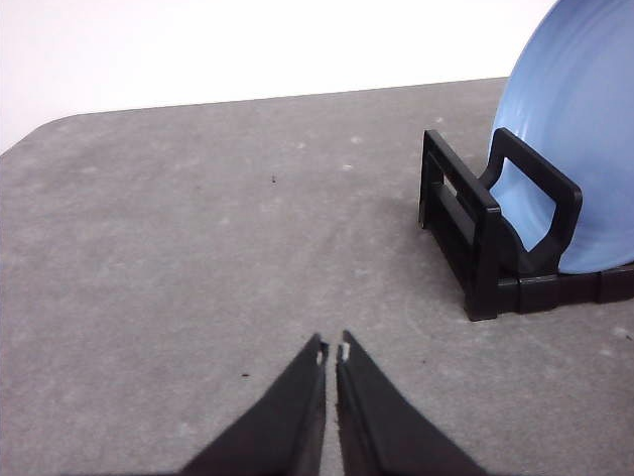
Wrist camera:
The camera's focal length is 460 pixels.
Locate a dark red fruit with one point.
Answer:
No dark red fruit in view.
Distance of the surface at [577, 150] from the lens? Roughly is fine. Say it as you would aloud.
Answer:
Thirty-two centimetres.
Straight-line distance, the surface at [289, 251] to the surface at [577, 63]? Roughly is fine. Say it as you would aloud.
Answer:
Twenty-five centimetres.
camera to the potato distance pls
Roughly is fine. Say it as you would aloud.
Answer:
Not visible.
Find the blue plate and give the pixel.
Answer:
[586, 135]
